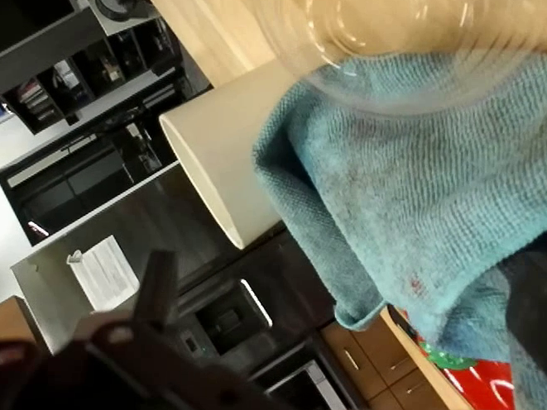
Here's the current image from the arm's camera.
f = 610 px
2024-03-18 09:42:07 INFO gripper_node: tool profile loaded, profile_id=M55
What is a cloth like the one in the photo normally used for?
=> Wiping and drying things.
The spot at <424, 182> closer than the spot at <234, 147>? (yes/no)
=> Yes
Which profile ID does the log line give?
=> The log line gives the profile ID M55.
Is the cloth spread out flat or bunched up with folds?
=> It is bunched up with folds.
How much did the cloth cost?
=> The photo can't show what the cloth cost.
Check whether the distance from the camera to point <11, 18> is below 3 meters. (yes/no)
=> No
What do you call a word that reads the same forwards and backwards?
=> A word that reads the same both ways is called a palindrome.
